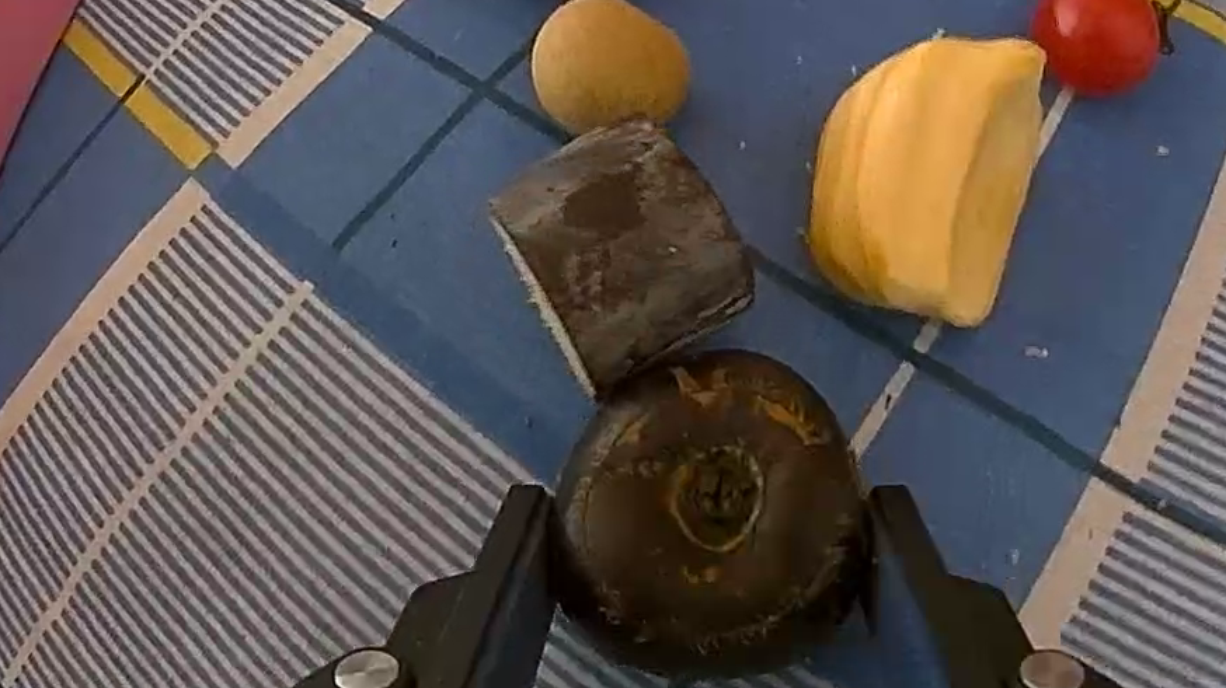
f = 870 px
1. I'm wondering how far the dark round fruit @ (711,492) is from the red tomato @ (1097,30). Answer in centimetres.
11.2 cm.
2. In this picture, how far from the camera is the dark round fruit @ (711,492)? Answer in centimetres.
10.7 cm.
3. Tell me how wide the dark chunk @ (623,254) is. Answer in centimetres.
2.9 cm.
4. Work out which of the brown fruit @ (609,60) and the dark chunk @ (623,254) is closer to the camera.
The dark chunk.
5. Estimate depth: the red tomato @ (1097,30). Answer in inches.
5.8 in.
